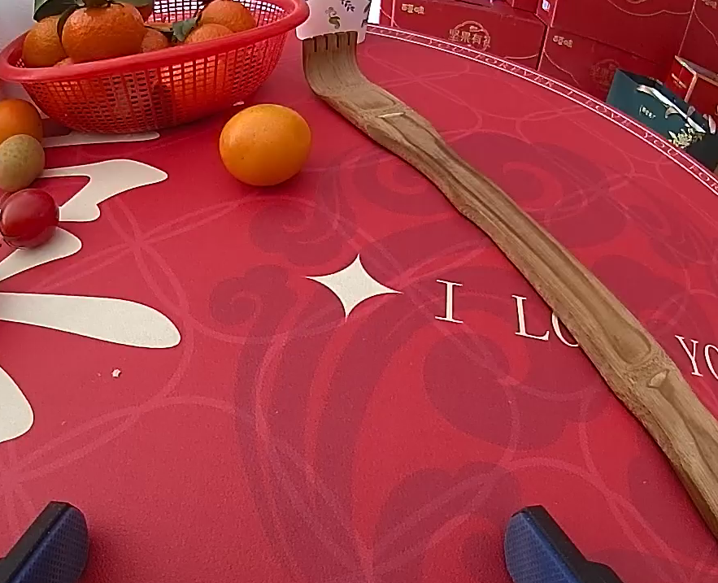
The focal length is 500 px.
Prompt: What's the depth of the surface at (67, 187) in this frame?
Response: 7.6 inches

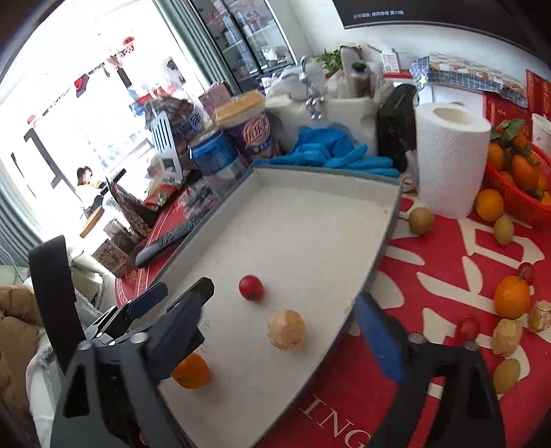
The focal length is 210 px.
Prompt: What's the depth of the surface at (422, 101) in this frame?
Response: 39.2 inches

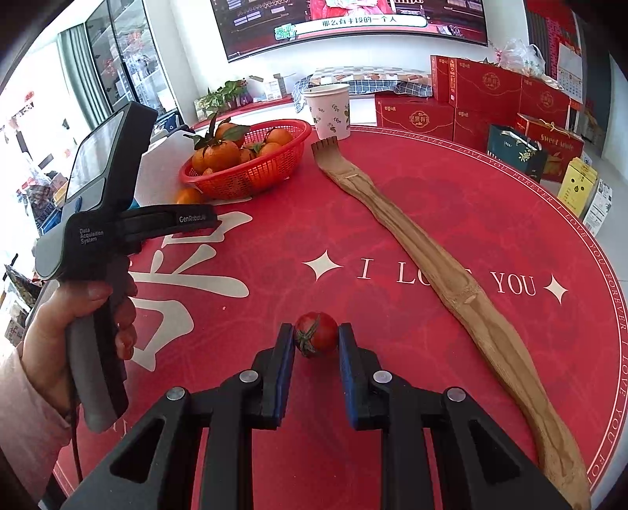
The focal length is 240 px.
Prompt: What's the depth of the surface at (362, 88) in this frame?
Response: 44.0 inches

